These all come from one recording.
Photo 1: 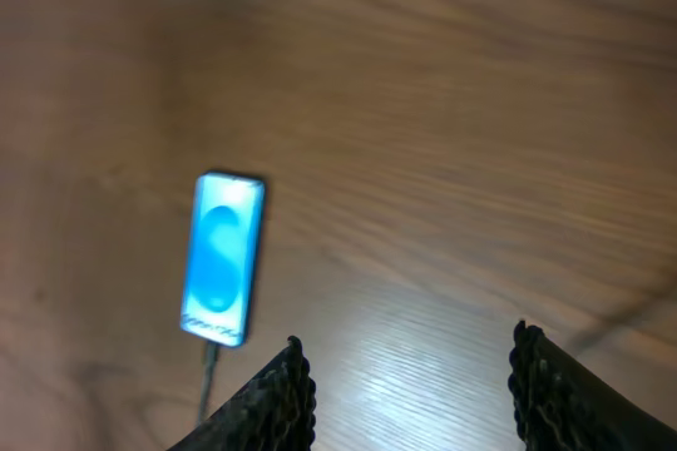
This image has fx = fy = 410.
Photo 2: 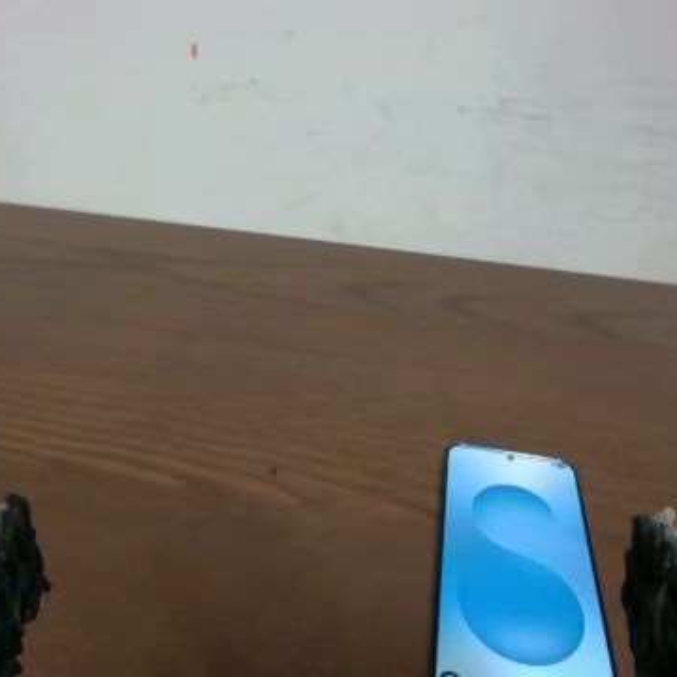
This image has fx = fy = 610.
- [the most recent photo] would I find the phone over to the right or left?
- right
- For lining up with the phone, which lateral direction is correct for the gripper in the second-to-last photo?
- left
